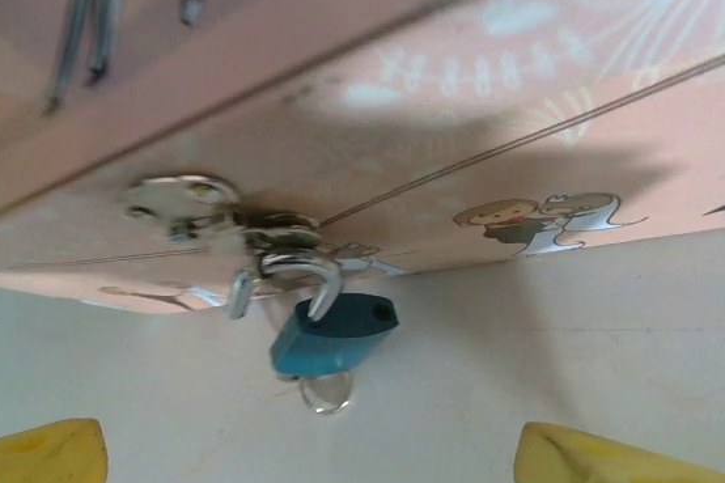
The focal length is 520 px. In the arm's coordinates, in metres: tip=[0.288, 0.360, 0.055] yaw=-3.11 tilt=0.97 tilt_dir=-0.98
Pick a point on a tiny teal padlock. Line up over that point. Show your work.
Tiny teal padlock: pixel (327, 346)
Where the gripper would land: (413, 443)
Gap right in the picture ~ -0.010 m
Gap up in the picture ~ 0.022 m
Picture right, in the arm's axes = (cos(yaw), sin(yaw)) = (cos(-3.11), sin(-3.11)) = (-1.000, -0.032)
Picture up, in the arm's axes = (-sin(yaw), cos(yaw)) = (0.032, -1.000)
Move = gap right * picture right + gap up * picture up = -0.010 * (-1.000, -0.032) + 0.022 * (0.032, -1.000) = (0.011, -0.022) m
New position = tip + move = (0.288, 0.360) + (0.011, -0.022) = (0.299, 0.338) m
Length of the move = sqrt(0.011**2 + (-0.022)**2) = 0.025 m
Lined up to begin with (within 0.02 m)? 0.025 >= 0.02, so no
